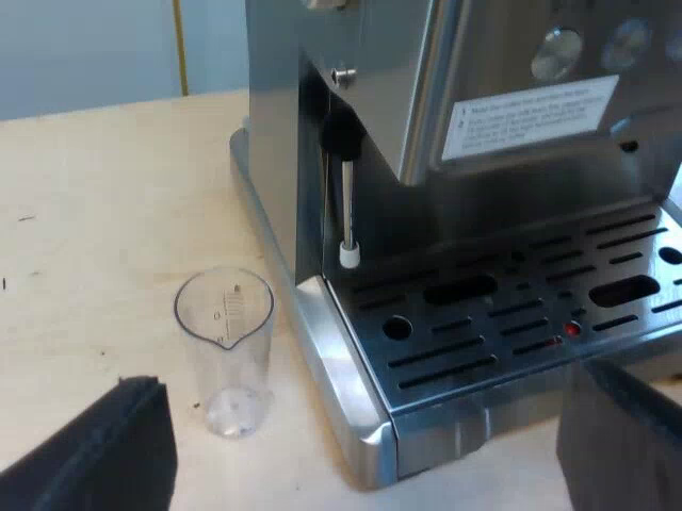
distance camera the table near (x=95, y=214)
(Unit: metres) 0.541 m
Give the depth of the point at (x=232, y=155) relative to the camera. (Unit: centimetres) 53.2 cm
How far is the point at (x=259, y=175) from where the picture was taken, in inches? 18.6 in
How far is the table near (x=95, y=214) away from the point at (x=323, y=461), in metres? 0.289 m
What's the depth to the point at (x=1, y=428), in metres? 0.406 m
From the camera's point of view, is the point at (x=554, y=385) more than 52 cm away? No
